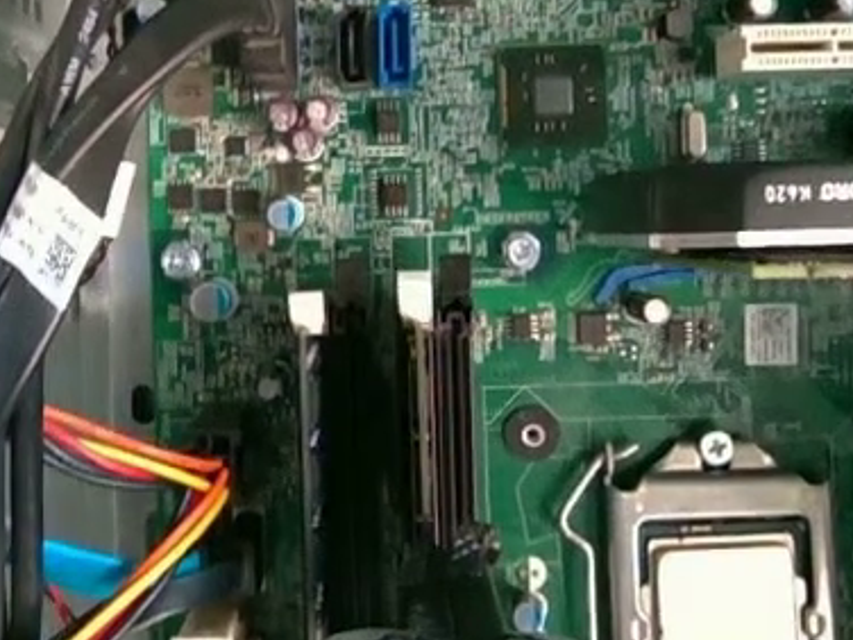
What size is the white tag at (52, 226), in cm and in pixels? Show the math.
Real size: about 1.3 cm
Opposite edges: (25, 275), (71, 194)
Size in pixels = sqrt((71 - 25)^2 + (275 - 194)^2) = 93 px
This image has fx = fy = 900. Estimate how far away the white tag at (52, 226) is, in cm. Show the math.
Distance = focal length * real size / size in pixels = 900 * 1.3 / 93 = 12.6 cm
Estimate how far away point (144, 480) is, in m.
0.155
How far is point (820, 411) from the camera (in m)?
0.187
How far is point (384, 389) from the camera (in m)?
0.183
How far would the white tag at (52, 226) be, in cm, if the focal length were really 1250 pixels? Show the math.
Distance = focal length * real size / size in pixels = 1250 * 1.3 / 93 = 17.5 cm
